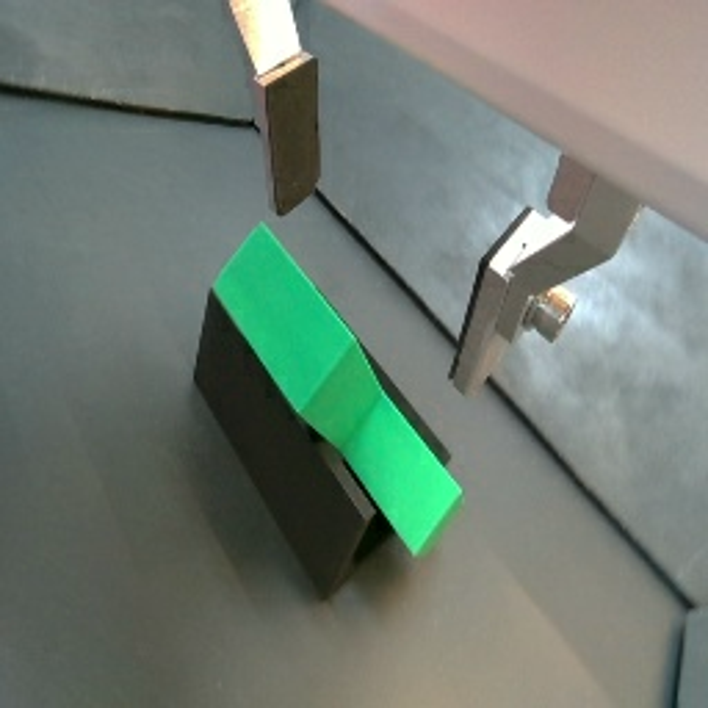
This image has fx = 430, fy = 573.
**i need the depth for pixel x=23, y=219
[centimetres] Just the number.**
26.9

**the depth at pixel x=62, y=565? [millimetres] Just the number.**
164

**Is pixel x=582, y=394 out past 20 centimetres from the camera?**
yes

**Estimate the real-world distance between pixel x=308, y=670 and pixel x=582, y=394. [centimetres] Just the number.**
28.3

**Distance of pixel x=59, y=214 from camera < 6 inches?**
no

